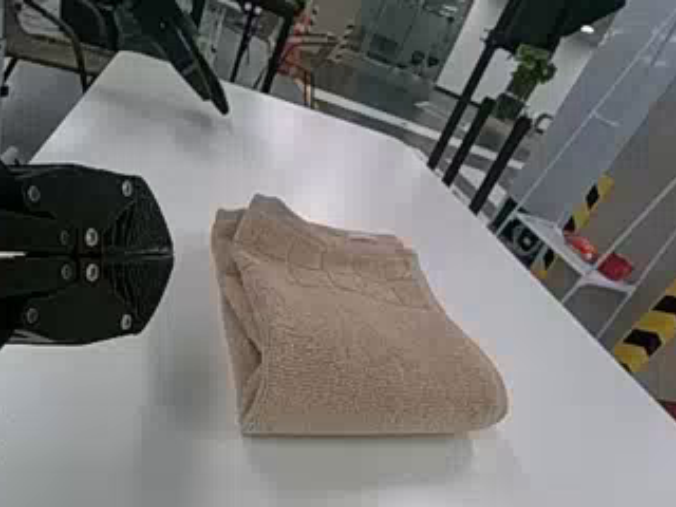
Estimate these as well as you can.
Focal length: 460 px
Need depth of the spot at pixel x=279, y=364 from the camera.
23.0 cm or so.
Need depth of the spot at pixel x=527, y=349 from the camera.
45.0 cm or so.
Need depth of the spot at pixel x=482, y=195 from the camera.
241.0 cm or so.
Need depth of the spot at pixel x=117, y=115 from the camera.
54.3 cm or so.
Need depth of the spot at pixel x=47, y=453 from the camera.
19.8 cm or so.
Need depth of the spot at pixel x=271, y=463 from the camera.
23.9 cm or so.
